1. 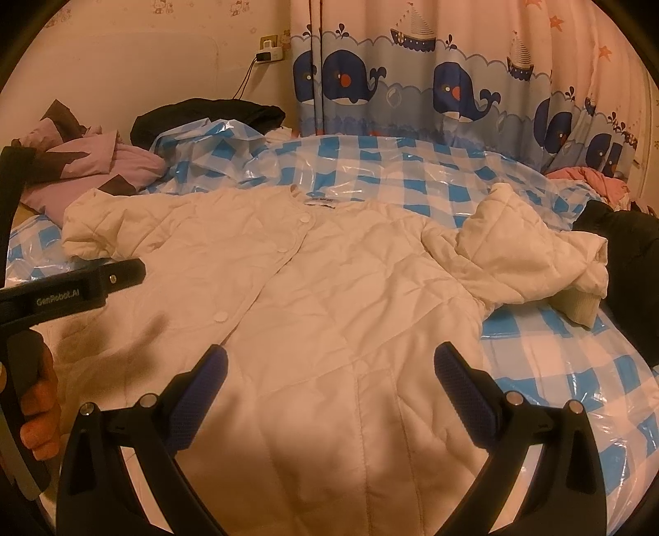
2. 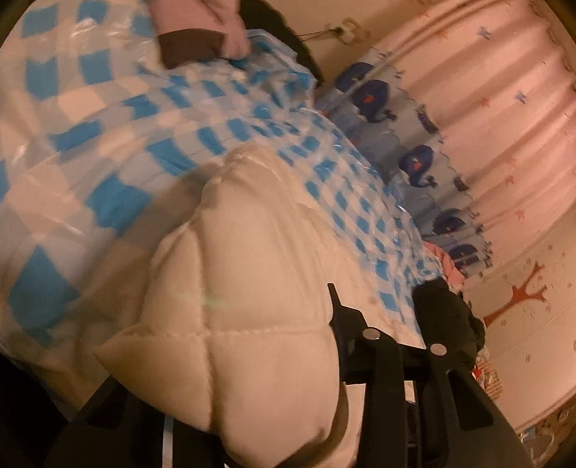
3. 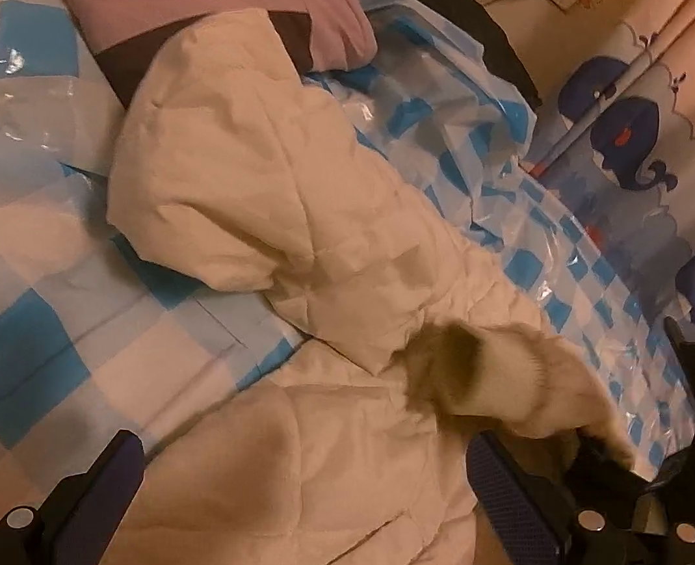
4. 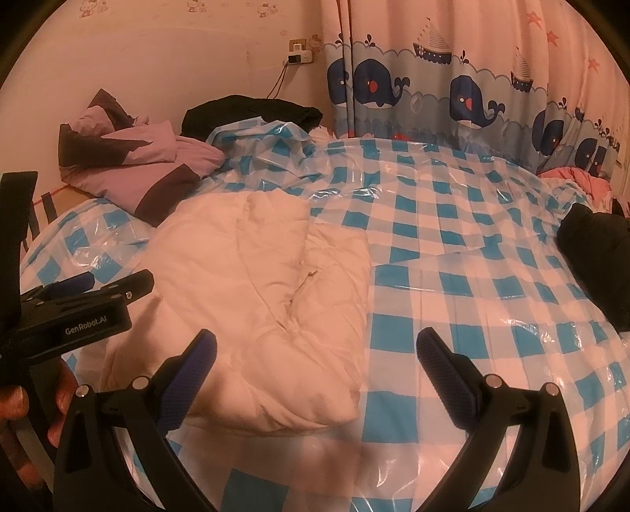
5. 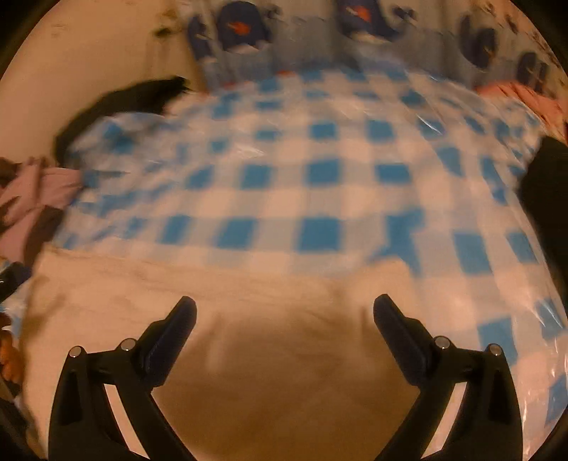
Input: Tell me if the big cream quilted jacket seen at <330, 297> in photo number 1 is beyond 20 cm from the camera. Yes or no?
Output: yes
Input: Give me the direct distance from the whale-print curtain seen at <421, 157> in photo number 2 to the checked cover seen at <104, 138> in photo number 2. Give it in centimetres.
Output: 123.9 cm
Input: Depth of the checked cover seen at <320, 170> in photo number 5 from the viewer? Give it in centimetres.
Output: 33.3 cm
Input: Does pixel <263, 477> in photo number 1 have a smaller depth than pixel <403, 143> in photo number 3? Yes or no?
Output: yes
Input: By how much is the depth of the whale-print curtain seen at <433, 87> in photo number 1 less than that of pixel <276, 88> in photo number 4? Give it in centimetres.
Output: 36.2 cm
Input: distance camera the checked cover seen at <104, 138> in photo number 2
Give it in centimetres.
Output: 15.8 cm
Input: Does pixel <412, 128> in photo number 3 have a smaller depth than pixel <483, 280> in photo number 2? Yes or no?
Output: yes
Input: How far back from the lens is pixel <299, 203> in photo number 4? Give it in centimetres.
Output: 28.8 cm
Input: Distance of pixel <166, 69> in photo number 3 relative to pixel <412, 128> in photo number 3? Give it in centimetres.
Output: 34.2 cm
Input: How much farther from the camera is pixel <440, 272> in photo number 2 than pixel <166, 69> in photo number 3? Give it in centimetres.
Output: 106.4 cm
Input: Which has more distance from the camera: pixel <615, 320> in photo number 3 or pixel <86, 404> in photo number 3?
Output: pixel <615, 320> in photo number 3
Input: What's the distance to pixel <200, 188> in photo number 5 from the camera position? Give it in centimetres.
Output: 36.6 cm
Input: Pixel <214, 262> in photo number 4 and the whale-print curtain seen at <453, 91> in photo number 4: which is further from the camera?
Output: the whale-print curtain seen at <453, 91> in photo number 4
